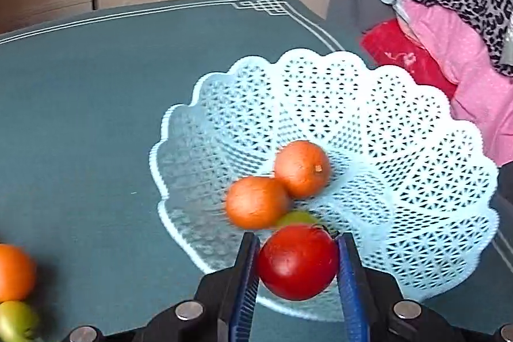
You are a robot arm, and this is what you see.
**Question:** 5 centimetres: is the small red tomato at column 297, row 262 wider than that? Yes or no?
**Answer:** no

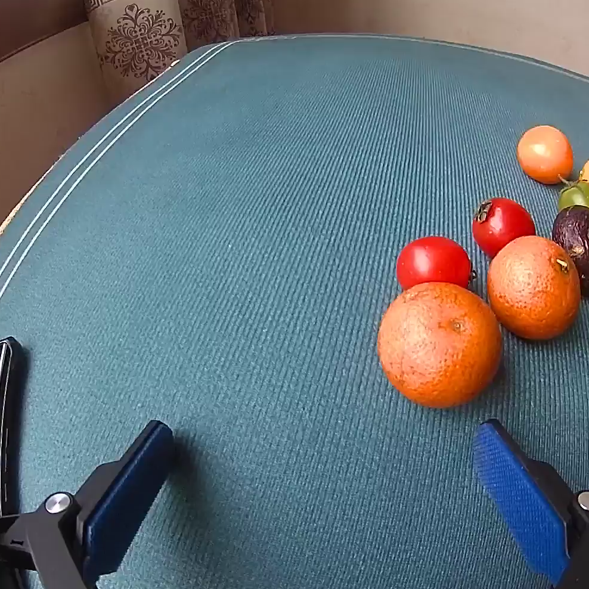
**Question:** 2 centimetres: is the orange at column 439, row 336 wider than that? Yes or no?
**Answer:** yes

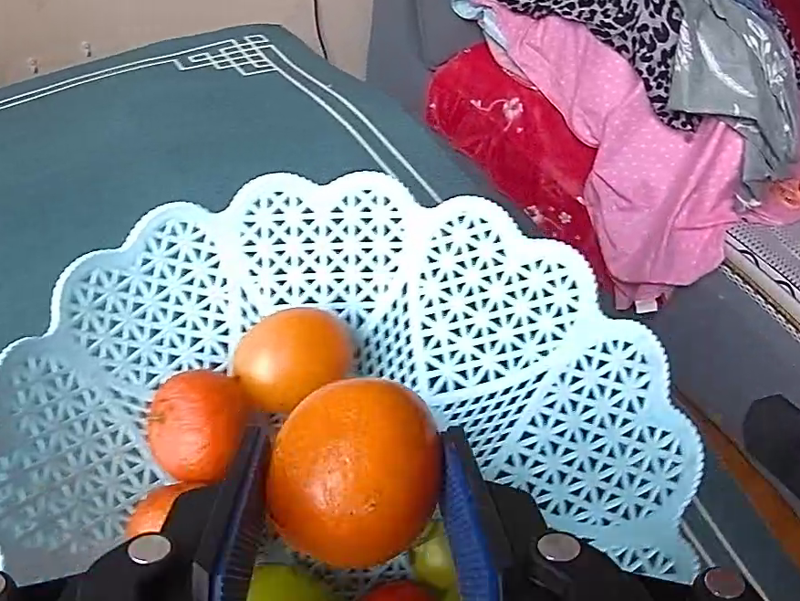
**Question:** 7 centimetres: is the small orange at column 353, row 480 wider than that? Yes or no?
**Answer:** no

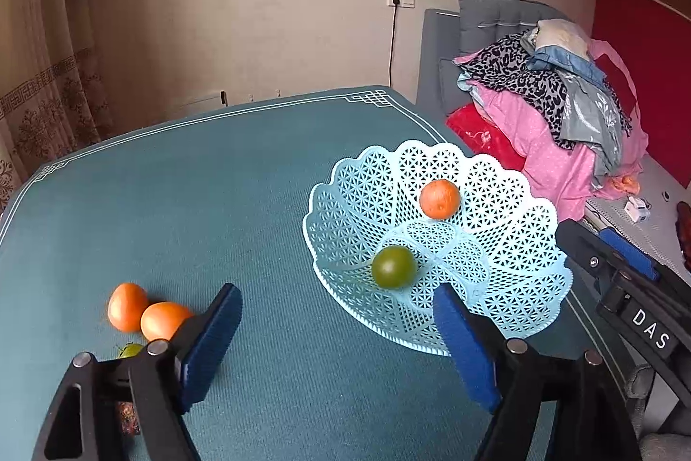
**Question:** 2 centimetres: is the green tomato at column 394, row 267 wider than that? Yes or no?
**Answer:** yes

